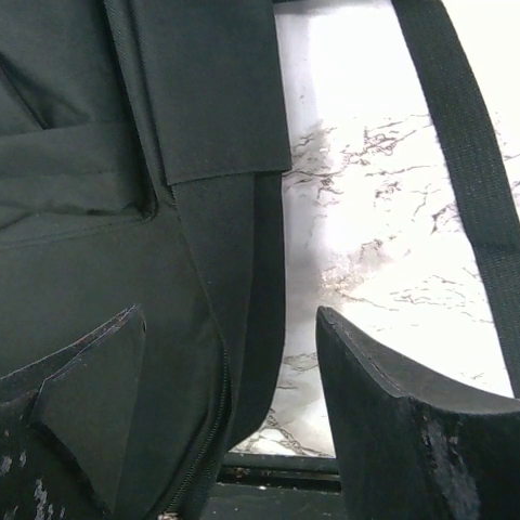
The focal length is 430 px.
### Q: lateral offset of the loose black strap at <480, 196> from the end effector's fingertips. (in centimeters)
Right: 12.7 centimeters.

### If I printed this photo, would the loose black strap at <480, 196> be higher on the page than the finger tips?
Yes.

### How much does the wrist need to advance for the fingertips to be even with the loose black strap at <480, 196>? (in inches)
3.3 inches.

